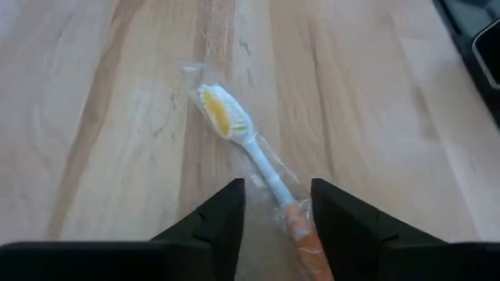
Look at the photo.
Lateral offset direction of the wrapped toothbrush at x=250, y=148 relative to the TCP: left or right? Reply in plain English. Answer: Aligning the TCP with the wrapped toothbrush at x=250, y=148 requires a shift to the left.
wrist cam: the wrapped toothbrush at x=250, y=148 above or below the jaws' center line, how far
Measure in centimeters. Reply in plain English. Answer: According to the wrist camera, the wrapped toothbrush at x=250, y=148 sits relative to the claw's center line at 1.6cm up.
